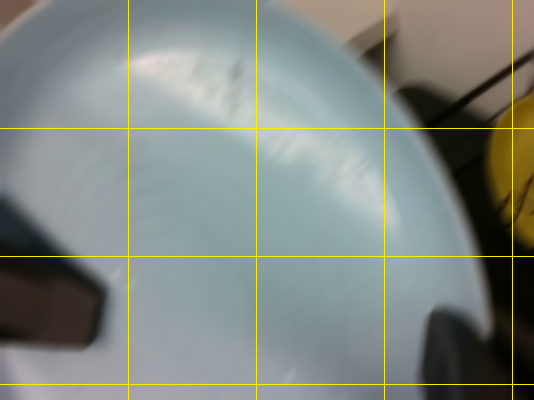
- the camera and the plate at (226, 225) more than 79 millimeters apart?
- Yes
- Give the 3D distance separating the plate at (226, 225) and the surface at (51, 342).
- 71 millimeters
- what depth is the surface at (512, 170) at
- 502 millimeters
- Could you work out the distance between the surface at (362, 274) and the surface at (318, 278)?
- 13 millimeters
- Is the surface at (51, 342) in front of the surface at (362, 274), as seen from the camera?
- No
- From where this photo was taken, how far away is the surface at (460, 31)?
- 644 millimeters
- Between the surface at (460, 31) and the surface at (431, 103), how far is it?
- 94 millimeters
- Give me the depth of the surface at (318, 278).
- 143 millimeters
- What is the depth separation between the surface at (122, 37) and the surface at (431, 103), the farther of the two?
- 530 millimeters
